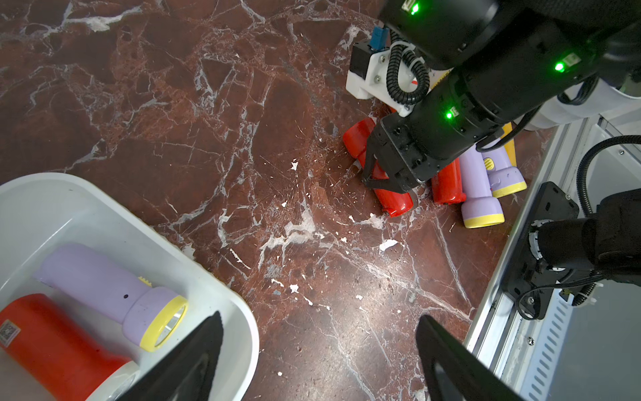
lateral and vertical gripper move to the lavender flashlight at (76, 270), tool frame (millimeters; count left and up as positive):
[214, -55]
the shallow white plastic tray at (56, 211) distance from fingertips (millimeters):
280
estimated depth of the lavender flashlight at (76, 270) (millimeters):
199
